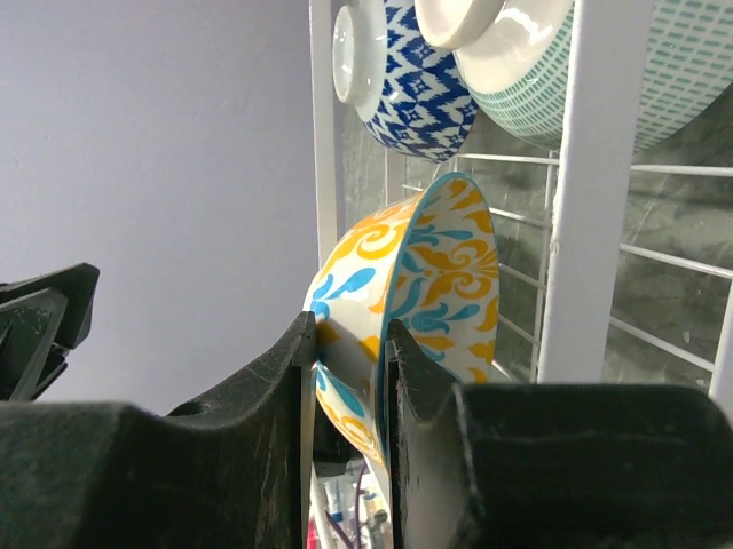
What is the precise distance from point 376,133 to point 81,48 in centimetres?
57.1

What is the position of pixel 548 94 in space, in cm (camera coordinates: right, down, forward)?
(4.7, -4.8, 12.2)

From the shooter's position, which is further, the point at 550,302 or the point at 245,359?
the point at 245,359

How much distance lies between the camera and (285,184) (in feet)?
2.353

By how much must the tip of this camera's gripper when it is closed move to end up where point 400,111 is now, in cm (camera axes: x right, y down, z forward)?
(1.6, -9.8, 7.9)

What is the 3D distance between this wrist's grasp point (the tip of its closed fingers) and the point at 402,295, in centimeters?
7.3

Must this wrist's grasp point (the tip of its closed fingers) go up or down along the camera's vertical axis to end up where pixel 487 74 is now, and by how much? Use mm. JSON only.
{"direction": "up", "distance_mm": 75}

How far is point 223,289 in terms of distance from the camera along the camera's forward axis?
727 millimetres

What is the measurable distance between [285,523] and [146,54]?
71.2 centimetres

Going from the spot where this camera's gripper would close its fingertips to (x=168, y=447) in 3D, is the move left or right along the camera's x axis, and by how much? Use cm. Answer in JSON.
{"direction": "left", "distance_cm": 1.6}

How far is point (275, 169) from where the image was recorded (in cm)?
70.8

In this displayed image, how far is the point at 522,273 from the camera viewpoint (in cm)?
27.6

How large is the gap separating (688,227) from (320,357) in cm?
14.7

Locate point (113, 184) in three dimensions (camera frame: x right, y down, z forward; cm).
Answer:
(-37.9, -12.6, 64.8)

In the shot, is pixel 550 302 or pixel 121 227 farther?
pixel 121 227

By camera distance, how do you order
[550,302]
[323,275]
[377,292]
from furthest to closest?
1. [323,275]
2. [377,292]
3. [550,302]

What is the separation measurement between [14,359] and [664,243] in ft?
1.184

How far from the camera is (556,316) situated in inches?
3.28

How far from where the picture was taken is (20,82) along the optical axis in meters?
0.590

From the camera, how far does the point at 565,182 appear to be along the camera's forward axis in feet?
0.252

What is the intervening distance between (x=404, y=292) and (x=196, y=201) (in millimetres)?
559

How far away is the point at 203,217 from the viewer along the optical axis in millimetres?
693

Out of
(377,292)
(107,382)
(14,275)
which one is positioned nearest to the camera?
(377,292)

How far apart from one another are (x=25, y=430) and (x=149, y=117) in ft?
2.356

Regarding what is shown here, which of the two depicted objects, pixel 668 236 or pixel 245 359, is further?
pixel 245 359

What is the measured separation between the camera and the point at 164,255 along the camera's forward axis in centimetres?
68.9

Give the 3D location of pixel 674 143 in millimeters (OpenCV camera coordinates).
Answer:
(116, -50, 173)
